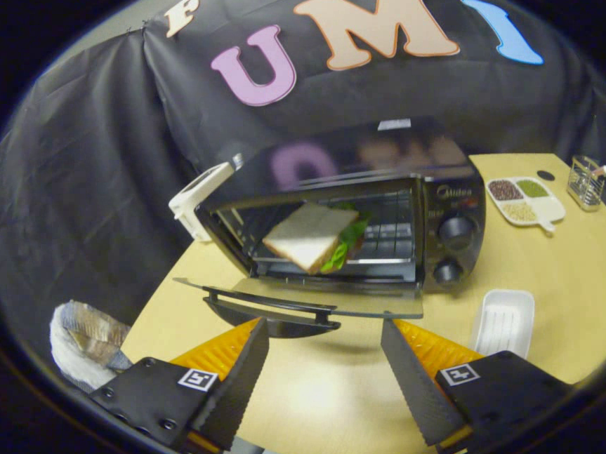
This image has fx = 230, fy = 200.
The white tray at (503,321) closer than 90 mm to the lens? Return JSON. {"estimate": false}
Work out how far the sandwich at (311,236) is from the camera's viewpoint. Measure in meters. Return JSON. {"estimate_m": 0.290}
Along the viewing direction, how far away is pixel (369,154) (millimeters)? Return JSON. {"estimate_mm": 228}
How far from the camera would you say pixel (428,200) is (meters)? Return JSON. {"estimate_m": 0.165}
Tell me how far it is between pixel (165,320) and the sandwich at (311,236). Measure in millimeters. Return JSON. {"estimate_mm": 440}
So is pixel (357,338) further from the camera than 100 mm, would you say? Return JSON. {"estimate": true}
